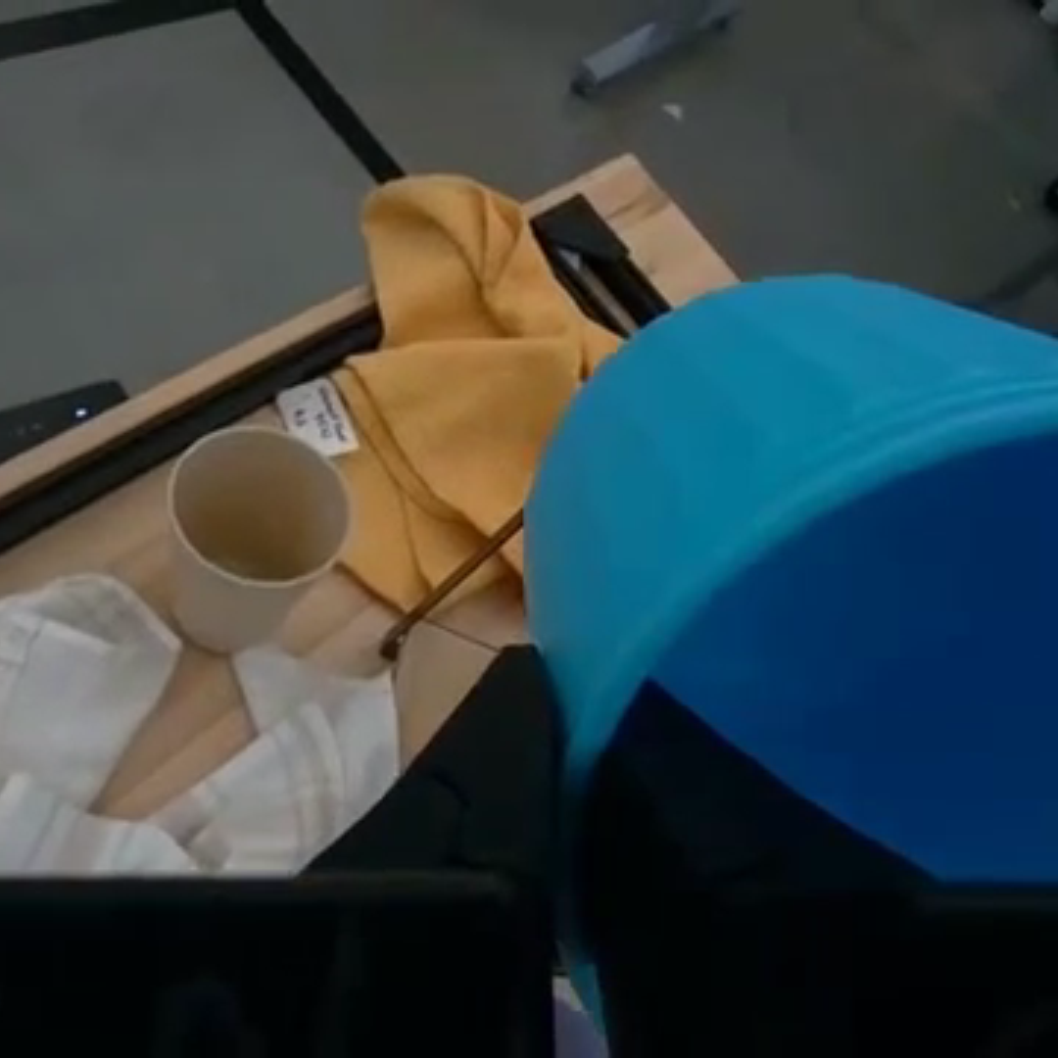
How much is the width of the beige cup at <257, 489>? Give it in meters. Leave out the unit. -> 0.082
